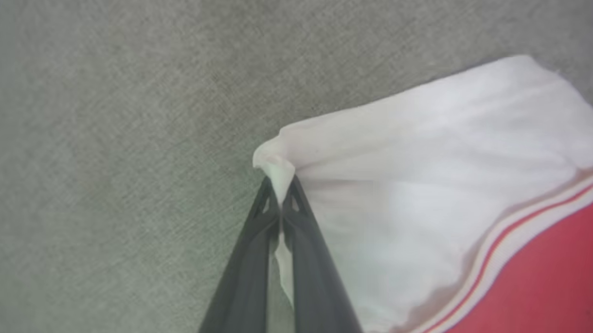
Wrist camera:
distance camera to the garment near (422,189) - 10.4 cm.
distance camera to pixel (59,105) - 10.4 cm.
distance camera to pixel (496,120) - 9.8 cm.
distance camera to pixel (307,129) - 9.8 cm.
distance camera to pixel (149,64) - 9.8 cm.
